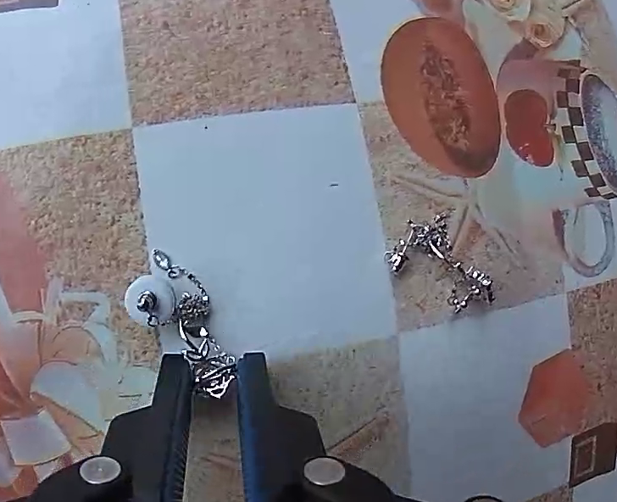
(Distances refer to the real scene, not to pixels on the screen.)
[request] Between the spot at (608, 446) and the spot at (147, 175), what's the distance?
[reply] 0.185 m
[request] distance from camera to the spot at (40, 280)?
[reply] 0.124 m
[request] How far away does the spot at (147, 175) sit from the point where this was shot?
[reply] 0.133 m
